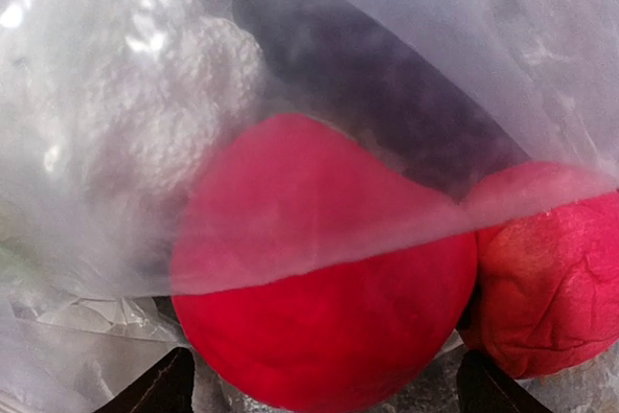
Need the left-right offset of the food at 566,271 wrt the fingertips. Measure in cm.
5.9 cm to the right
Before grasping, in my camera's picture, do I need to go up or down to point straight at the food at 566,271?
Up
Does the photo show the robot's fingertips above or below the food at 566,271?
Below
